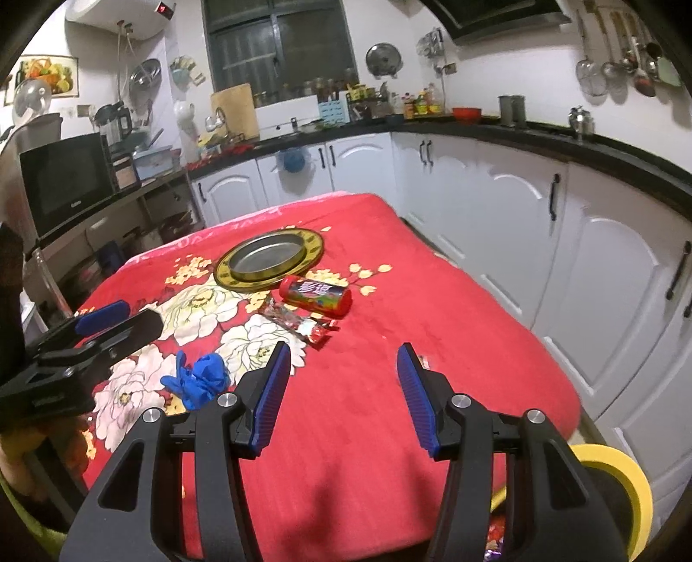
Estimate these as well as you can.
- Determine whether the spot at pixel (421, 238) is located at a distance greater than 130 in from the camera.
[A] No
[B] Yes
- A
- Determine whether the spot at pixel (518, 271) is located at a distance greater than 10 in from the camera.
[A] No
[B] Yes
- B
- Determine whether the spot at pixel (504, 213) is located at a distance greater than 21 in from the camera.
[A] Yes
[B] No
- A
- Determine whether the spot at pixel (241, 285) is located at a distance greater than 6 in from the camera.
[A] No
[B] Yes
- B
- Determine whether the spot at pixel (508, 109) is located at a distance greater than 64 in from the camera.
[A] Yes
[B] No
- B
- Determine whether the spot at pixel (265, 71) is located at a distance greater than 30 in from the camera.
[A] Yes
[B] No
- A
